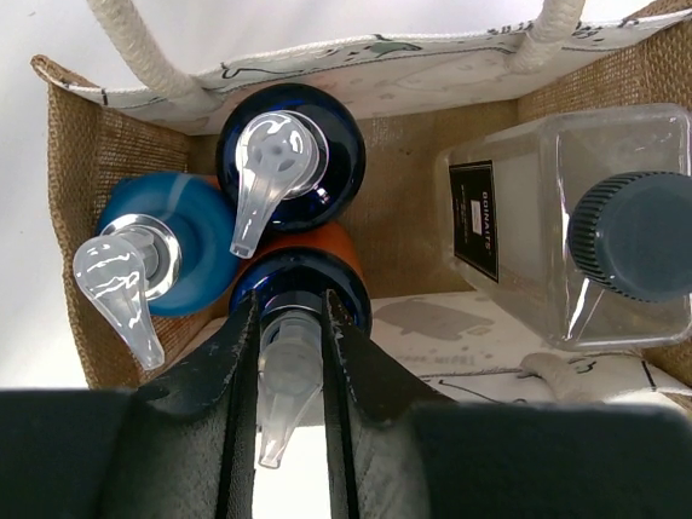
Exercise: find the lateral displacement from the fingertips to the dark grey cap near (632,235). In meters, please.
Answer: 0.090 to the right
